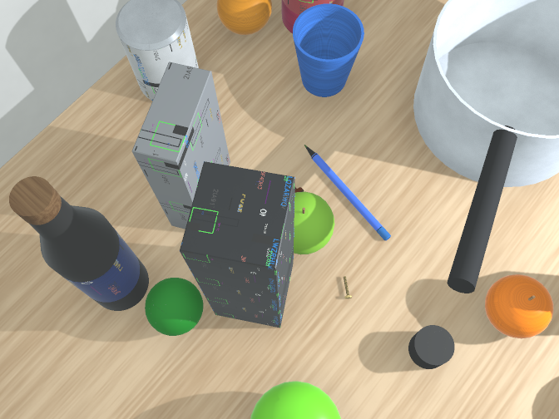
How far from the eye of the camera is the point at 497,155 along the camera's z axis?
0.529m

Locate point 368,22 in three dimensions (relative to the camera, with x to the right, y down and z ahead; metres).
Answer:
(0.111, -0.234, 0.735)

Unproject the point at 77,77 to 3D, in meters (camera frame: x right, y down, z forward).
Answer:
(-0.278, -0.182, 0.803)

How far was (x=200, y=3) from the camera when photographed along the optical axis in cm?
75.1

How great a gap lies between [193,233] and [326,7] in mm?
352

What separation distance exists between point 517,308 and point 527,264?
88mm

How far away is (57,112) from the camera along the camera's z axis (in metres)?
0.815

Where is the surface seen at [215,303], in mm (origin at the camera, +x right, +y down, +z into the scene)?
(-60, 88, 547)

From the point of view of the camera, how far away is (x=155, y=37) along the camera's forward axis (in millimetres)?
597

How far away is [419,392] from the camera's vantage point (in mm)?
569

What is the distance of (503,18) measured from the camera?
0.679 meters

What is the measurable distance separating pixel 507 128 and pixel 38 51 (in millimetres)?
549

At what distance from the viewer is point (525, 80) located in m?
0.694

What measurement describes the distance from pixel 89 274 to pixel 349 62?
34.9 centimetres

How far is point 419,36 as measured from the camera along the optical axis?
726mm

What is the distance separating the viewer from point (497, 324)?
560 mm

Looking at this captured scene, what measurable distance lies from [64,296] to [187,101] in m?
0.263
